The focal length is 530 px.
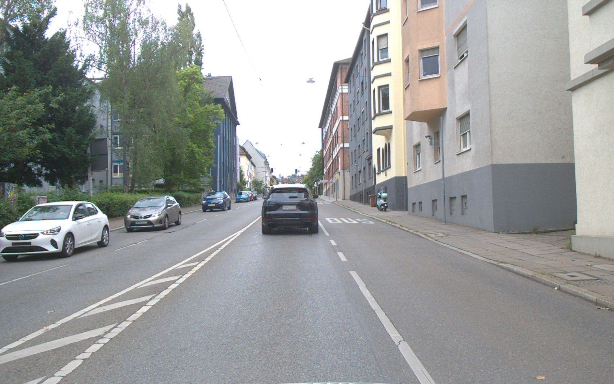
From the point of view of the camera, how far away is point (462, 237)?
1658 cm

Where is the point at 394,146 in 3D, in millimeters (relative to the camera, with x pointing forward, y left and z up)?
(34669, -5748, 2850)

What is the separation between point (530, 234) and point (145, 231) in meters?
15.8

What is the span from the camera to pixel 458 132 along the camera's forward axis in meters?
20.6

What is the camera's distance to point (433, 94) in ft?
72.4

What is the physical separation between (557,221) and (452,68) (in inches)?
291

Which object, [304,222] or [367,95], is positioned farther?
[367,95]

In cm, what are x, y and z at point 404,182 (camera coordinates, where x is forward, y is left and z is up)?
(3385, -629, 60)

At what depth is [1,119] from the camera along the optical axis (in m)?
24.2

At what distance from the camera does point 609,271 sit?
9.33 meters

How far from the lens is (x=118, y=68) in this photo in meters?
39.3

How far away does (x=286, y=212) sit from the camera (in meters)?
17.1

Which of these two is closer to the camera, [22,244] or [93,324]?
[93,324]

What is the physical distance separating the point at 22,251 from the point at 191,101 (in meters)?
38.6

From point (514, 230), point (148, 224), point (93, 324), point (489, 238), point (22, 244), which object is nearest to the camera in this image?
point (93, 324)

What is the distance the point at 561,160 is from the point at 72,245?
15019 millimetres

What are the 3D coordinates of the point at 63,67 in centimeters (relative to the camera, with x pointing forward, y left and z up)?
(2552, 1175, 572)

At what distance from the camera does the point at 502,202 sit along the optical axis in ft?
55.3

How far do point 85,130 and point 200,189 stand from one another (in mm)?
34431

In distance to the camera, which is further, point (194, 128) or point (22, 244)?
point (194, 128)

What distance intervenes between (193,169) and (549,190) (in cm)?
4137

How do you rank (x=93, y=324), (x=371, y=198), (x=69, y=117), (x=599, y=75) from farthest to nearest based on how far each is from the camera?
(x=371, y=198)
(x=69, y=117)
(x=599, y=75)
(x=93, y=324)

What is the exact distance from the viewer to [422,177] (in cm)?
2639
